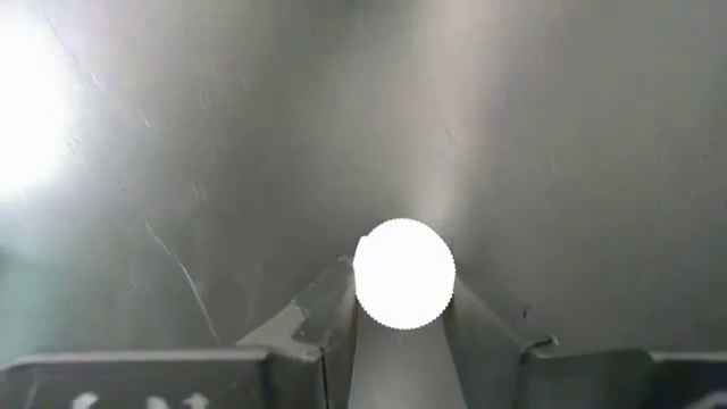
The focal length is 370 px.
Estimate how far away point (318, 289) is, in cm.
8.2
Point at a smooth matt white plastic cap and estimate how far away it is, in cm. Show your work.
Location: (402, 259)
Opposite edges: (354, 273), (454, 273)
Apparent size = 454 - 354 = 100 px
True size ≈ 2.5 cm
Depth = focal length * true size / apparent size = 370 * 2.5 / 100 = 9.2 cm
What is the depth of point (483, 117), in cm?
18.9
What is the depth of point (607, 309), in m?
0.179
